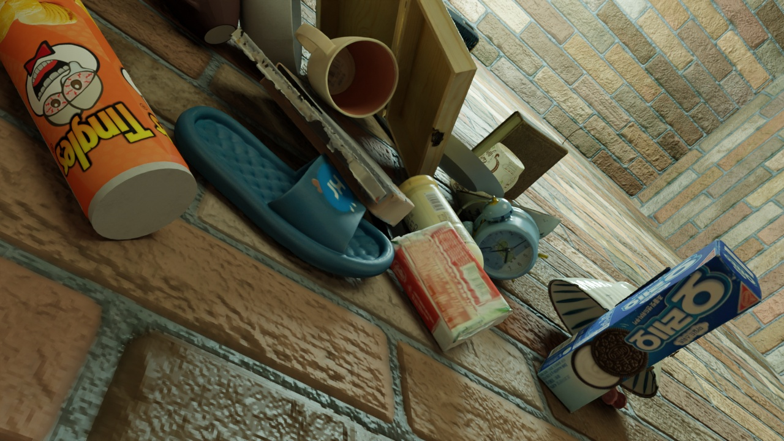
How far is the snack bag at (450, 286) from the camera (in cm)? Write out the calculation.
Edges: (411, 232), (476, 333)
Real span ≈ 11.4 cm
Apparent span = √((476 - 411)² + (333 - 232)²) = 120 px
Focal length ≈ 560 px
Depth = focal length · real span / apparent span = 560 · 11.4 / 120 = 53.2 cm
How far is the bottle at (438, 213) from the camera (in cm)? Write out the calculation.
Edges: (422, 175), (482, 266)
Real span ≈ 12.1 cm
Apparent span = √((482 - 422)² + (266 - 175)²) = 109 px
Depth = focal length · real span / apparent span = 560 · 12.1 / 109 = 62.2 cm
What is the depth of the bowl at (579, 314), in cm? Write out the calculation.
Edges: (617, 281), (641, 397)
Real span ≈ 14.6 cm
Apparent span = √((641 - 617)² + (397 - 281)²) = 118 px
Depth = focal length · real span / apparent span = 560 · 14.6 / 118 = 69.3 cm
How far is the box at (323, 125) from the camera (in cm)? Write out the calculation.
Edges: (235, 30), (401, 218)
Real span ≈ 25.1 cm
Apparent span = √((401 - 235)² + (218 - 30)²) = 251 px
Depth = focal length · real span / apparent span = 560 · 25.1 / 251 = 56.0 cm
